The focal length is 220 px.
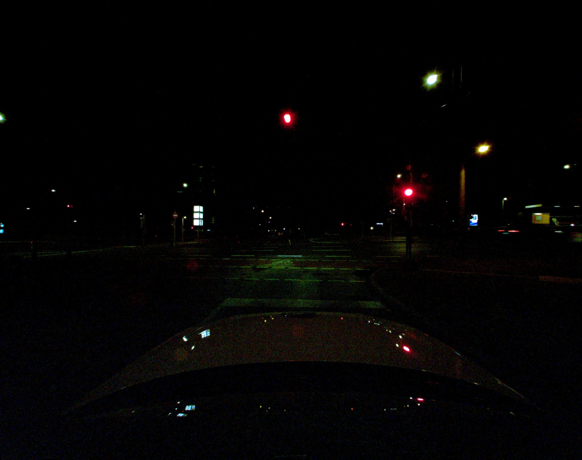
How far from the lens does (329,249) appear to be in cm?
1720

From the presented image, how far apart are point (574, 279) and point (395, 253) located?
8747 millimetres

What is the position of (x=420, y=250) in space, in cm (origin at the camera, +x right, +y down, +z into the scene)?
(905, 154, 1569)

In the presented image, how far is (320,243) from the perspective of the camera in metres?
24.7

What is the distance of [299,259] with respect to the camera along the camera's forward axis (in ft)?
38.1

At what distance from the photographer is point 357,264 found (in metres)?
9.98

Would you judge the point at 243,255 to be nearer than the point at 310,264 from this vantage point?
No

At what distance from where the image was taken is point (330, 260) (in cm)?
1123

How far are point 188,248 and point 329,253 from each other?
14.7 meters

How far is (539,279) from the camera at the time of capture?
5.94m

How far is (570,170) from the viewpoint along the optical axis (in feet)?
208

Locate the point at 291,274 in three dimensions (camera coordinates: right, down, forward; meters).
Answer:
(-0.12, 1.62, 7.86)

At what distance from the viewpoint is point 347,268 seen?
902 centimetres

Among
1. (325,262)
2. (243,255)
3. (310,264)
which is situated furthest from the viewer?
(243,255)

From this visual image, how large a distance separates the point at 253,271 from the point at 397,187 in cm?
4835

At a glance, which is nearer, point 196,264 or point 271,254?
point 196,264

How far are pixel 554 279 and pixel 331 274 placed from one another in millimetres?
5953

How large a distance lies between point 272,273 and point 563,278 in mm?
8346

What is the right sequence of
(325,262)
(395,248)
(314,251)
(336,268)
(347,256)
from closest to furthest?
(336,268) → (325,262) → (347,256) → (314,251) → (395,248)

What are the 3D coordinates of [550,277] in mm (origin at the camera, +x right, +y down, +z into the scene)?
(7043, 1328, 6014)

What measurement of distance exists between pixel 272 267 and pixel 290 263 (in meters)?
1.34

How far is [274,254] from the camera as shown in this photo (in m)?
14.4

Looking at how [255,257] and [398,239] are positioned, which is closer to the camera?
[255,257]
